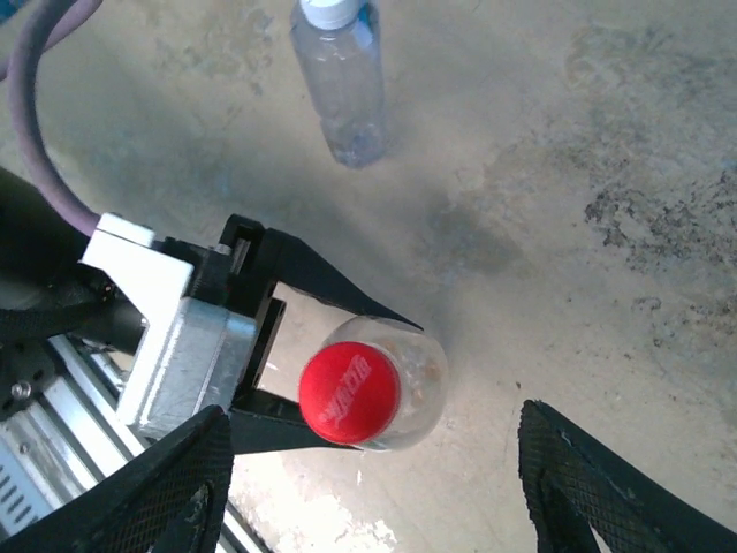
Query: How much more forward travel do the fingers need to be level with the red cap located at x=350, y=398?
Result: 1.1 inches
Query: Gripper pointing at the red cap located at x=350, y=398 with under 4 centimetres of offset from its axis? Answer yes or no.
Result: yes
